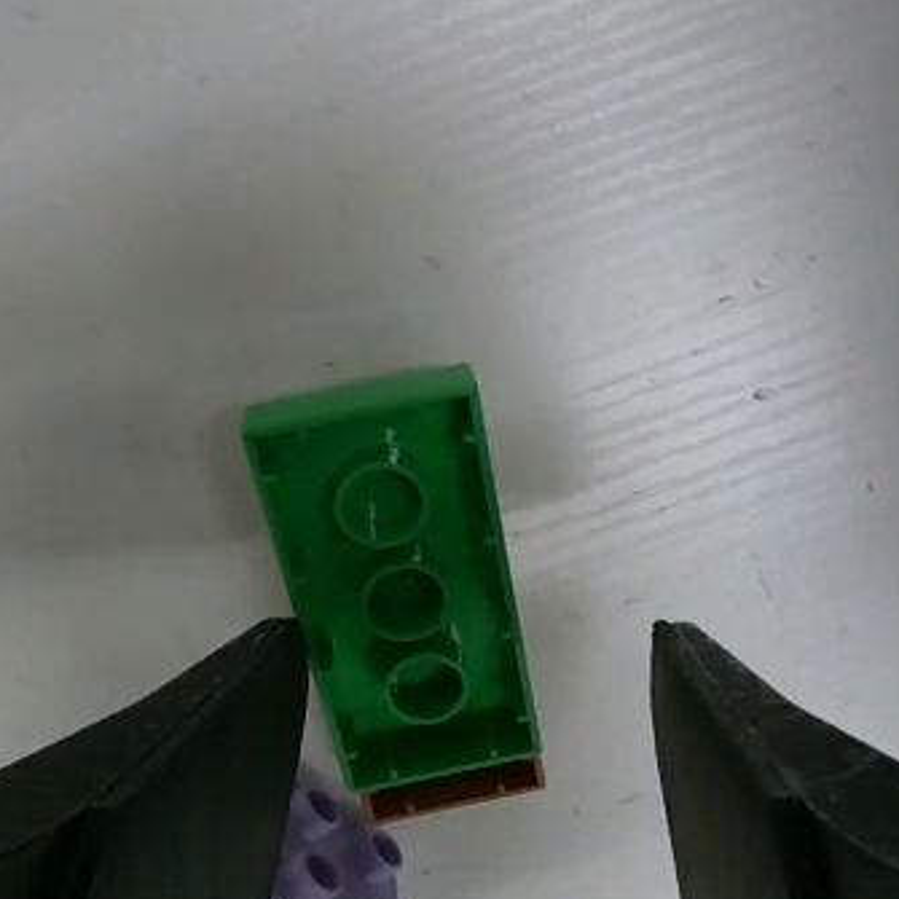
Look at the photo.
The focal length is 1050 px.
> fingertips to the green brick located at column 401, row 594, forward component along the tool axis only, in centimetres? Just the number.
0.8
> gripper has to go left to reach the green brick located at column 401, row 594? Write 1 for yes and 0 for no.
1
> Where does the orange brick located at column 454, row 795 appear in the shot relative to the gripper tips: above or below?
below
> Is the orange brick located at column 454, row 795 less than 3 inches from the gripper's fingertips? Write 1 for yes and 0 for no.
1
